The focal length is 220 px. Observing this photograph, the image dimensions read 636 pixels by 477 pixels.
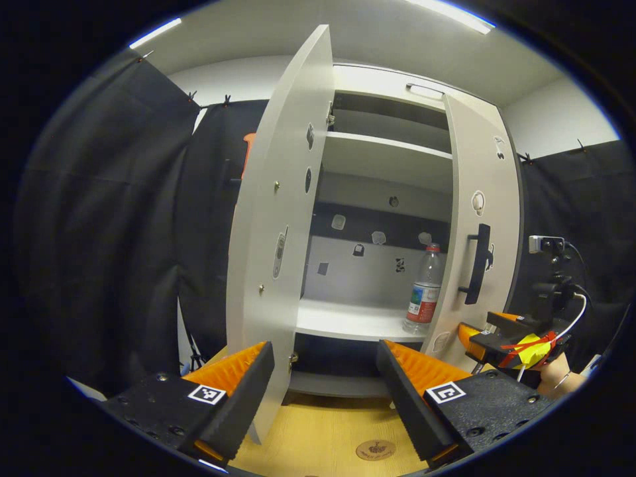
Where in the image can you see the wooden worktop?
(326, 434)

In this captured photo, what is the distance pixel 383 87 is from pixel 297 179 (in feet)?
1.451

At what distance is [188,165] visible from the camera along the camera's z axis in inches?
30.78

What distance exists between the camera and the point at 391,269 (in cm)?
65.0

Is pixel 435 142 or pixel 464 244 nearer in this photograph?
pixel 464 244

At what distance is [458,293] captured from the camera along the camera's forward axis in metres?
0.284

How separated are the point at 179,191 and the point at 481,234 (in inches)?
40.98

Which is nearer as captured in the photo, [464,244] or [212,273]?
[464,244]

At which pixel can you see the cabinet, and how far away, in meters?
(386,161), 0.520 meters

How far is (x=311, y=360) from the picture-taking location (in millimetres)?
503

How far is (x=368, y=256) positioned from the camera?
0.659 m

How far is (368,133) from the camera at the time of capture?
62.9 cm

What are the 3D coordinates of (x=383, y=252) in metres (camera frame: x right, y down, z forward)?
(0.209, 0.049, 0.655)

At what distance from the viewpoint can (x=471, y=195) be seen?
0.905 feet

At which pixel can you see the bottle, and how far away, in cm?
[424, 292], 38.3 cm

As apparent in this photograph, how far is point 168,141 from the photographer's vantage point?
65.0 cm

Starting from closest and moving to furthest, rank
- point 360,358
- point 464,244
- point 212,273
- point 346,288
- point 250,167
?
point 250,167
point 464,244
point 360,358
point 346,288
point 212,273

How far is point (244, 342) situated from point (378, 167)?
59.2cm

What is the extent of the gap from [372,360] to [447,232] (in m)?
0.541

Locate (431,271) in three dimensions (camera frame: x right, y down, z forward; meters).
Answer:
(0.234, 0.076, 0.388)
